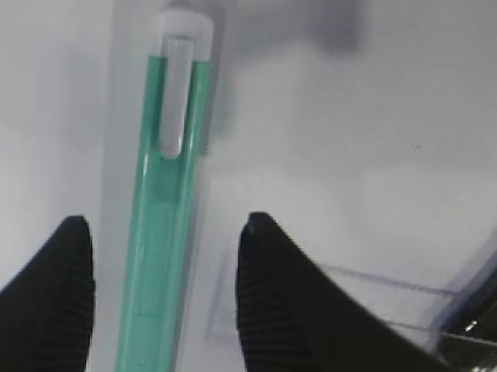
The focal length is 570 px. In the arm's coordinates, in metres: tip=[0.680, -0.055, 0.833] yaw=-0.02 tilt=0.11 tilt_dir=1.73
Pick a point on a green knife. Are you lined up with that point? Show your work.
Green knife: at (163, 239)
Going straight down, the gripper lands at: (162, 177)
Gap right in the picture ≈ 0.000 m
Gap up in the picture ≈ -0.017 m
Picture right, in the arm's axes = (cos(yaw), sin(yaw)) = (cos(-0.02), sin(-0.02)) = (1.000, -0.020)
Picture up, in the arm's axes = (-sin(yaw), cos(yaw)) = (0.020, 1.000)
Move = gap right × picture right + gap up × picture up = 0.000 × (1.000, -0.020) + (-0.017) × (0.020, 1.000) = (0.000, -0.017) m
New position = tip + move = (0.680, -0.055) + (0.000, -0.017) = (0.680, -0.072) m
Distance to move = √(0.000² + (-0.017)²) = 0.017 m
Lined up (within 0.02 m)? 0.017 < 0.02, so yes
